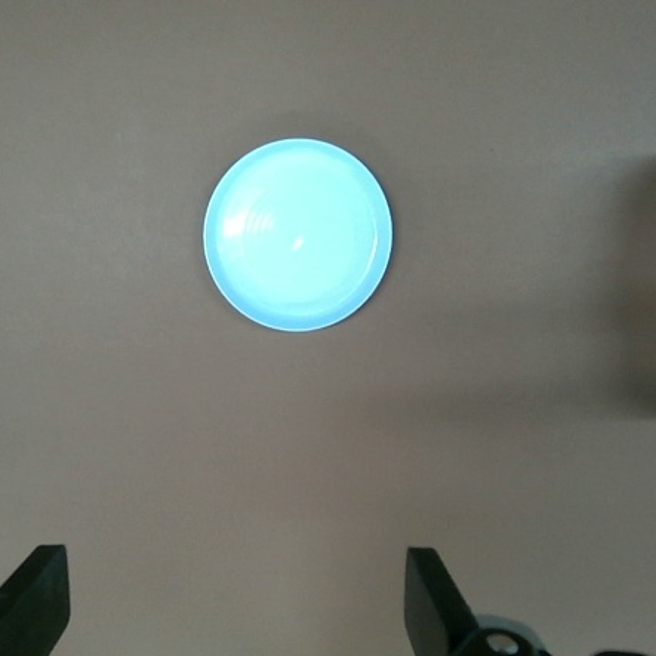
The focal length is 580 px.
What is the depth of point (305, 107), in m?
0.559
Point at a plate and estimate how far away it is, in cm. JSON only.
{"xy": [299, 225], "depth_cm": 57.2}
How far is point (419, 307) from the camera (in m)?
0.581
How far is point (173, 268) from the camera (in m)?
0.599
